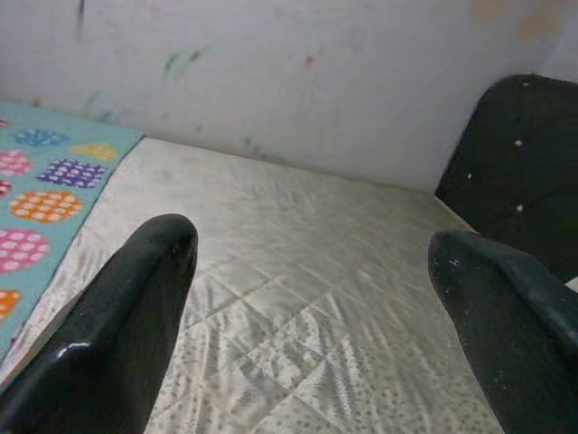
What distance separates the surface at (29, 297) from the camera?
The depth is 562 millimetres.

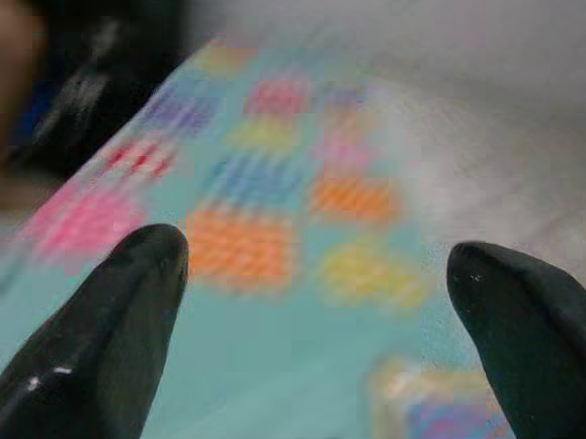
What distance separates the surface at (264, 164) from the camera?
The depth is 665 millimetres.

